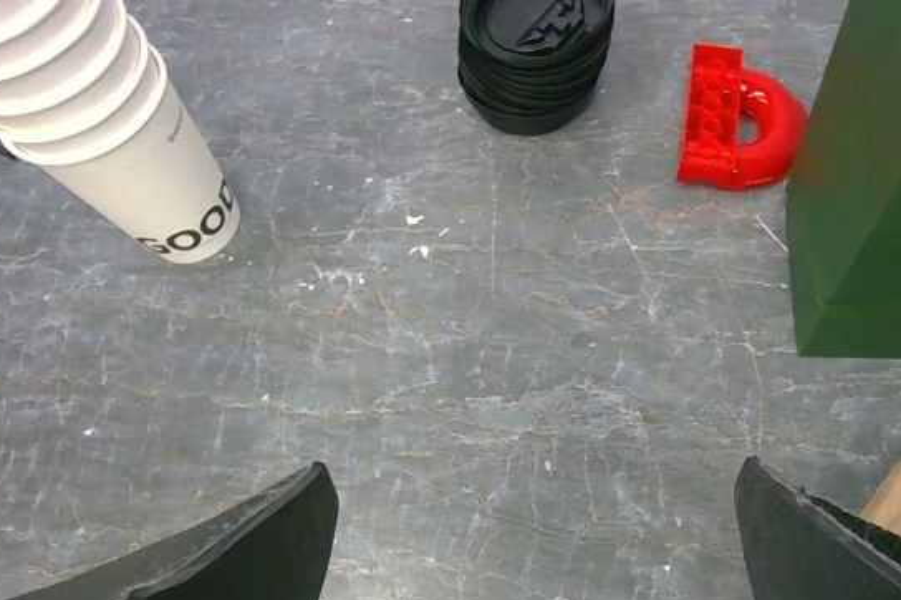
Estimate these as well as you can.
<question>How far forward until the jaws are level with the cup at (138, 166)? I need it in cm.</question>
<answer>24.7</answer>
<question>which way to nudge the arm for the cup at (138, 166), left or right</question>
<answer>left</answer>
